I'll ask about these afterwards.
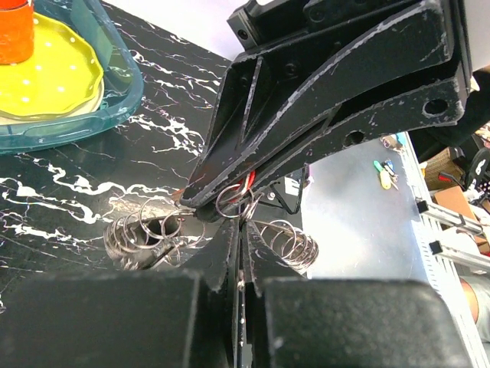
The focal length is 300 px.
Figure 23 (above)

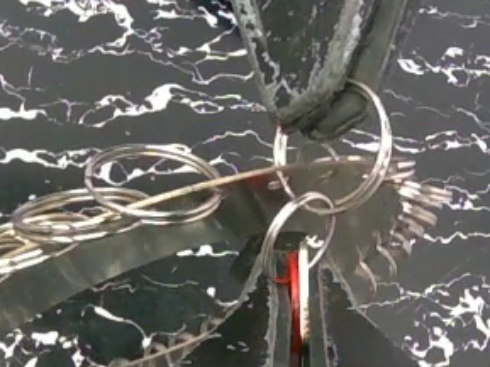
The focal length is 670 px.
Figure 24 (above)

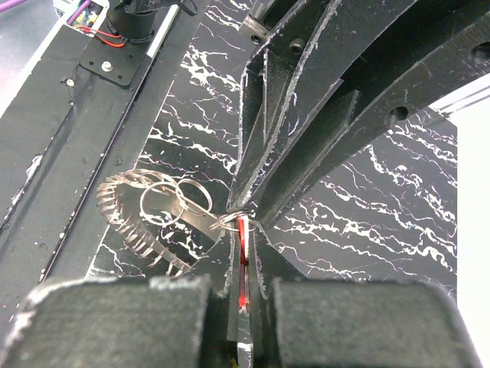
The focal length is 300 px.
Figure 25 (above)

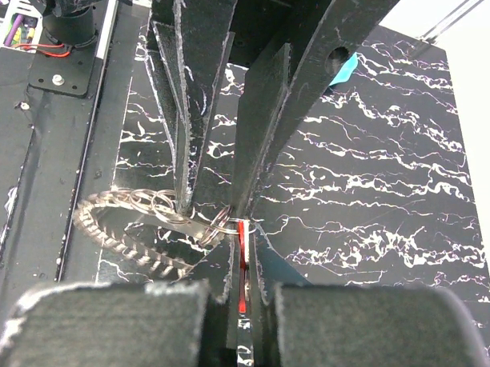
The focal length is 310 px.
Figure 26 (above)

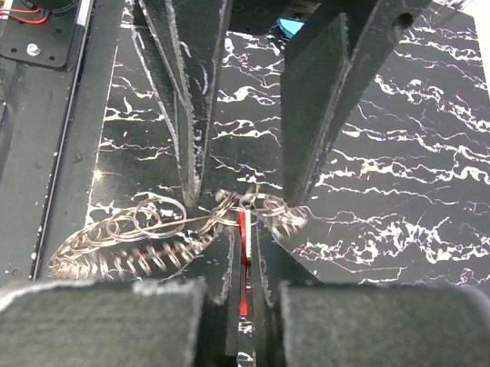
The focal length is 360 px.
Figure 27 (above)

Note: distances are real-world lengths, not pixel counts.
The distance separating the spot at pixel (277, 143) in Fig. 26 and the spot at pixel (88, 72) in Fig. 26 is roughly 41.5 cm.
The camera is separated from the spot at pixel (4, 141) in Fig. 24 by 45.4 cm.
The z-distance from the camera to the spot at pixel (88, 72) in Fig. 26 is 43.8 cm.
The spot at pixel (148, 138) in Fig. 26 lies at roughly 44.9 cm from the camera.
